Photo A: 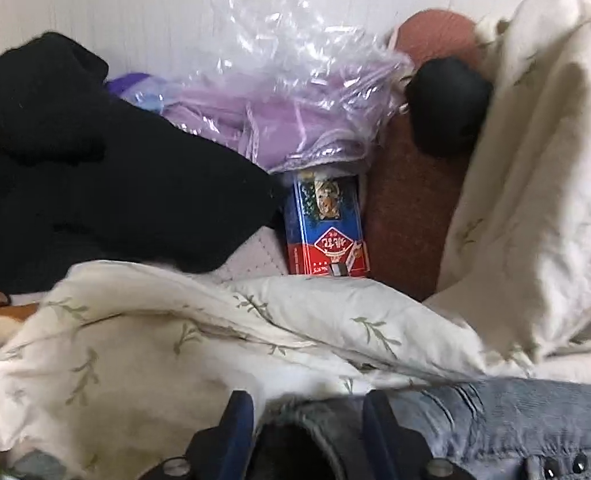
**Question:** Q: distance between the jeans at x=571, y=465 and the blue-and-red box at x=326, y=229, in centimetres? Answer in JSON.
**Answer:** {"answer_cm": 23.1}

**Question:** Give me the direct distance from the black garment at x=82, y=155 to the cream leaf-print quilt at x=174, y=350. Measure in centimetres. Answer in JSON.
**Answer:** {"answer_cm": 14.2}

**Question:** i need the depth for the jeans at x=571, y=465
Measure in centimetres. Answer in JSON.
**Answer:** {"answer_cm": 12.4}

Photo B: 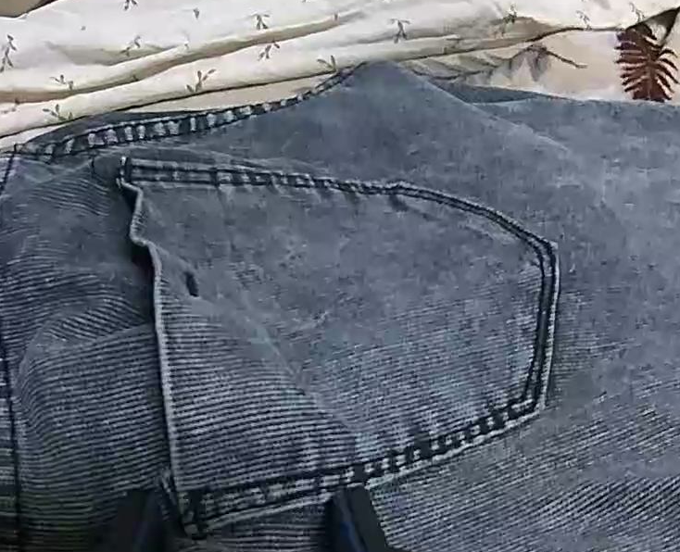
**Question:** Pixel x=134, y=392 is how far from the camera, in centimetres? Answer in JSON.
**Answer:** {"answer_cm": 11.5}

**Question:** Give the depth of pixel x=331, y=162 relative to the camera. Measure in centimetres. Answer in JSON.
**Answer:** {"answer_cm": 20.3}

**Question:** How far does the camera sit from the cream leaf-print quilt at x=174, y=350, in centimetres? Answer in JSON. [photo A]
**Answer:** {"answer_cm": 13.7}

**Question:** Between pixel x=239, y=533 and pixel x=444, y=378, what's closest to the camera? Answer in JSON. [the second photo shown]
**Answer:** {"answer": "pixel x=239, y=533"}

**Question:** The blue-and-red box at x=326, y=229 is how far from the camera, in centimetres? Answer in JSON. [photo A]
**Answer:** {"answer_cm": 26.1}

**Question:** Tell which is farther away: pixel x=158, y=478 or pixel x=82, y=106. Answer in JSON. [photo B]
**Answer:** {"answer": "pixel x=82, y=106"}

